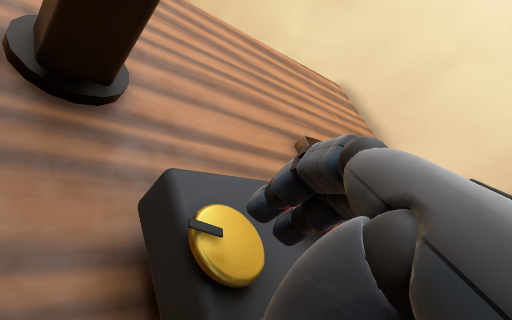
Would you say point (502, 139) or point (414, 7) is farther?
point (414, 7)

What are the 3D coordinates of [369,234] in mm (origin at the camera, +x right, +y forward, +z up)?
(24, 72, -16)

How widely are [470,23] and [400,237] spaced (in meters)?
0.965

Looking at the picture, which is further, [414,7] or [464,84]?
[414,7]

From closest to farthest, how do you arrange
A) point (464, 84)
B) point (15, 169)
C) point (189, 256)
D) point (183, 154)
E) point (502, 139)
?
point (189, 256) → point (15, 169) → point (183, 154) → point (502, 139) → point (464, 84)

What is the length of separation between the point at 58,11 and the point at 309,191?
0.807 ft

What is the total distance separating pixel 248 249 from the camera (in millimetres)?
201

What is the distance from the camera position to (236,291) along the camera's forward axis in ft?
0.638

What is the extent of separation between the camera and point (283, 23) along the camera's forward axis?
1.267 meters

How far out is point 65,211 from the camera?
0.784 ft

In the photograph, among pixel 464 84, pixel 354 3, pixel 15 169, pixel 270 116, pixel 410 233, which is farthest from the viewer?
pixel 354 3

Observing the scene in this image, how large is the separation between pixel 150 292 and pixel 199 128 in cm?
21.4

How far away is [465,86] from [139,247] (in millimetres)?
842

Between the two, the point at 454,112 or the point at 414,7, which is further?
the point at 414,7

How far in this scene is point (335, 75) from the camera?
1.074 m

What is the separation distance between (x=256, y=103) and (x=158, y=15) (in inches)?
8.06

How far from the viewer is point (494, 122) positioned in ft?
2.497

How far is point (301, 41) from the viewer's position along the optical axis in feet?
3.915

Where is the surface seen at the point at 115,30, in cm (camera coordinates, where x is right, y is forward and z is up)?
(-11.9, 28.8, 11.0)

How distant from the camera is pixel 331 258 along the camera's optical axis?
72 millimetres

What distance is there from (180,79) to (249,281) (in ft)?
1.089

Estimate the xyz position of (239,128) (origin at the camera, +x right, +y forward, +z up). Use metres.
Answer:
(-0.023, 0.473, 0.044)

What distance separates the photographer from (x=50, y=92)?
0.964 feet
